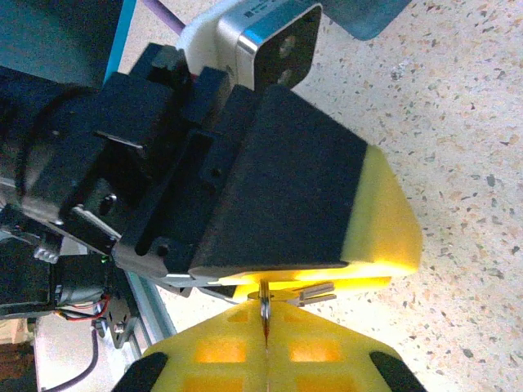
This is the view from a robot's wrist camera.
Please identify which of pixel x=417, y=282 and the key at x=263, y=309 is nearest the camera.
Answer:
the key at x=263, y=309
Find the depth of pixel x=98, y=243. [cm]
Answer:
approximately 9.1 centimetres
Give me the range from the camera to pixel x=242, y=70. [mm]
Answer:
approximately 129 millimetres
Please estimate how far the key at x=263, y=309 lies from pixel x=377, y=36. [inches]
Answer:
approximately 6.6 inches
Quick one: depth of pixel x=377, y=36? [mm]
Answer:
approximately 178 millimetres
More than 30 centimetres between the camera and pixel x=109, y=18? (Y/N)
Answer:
Y
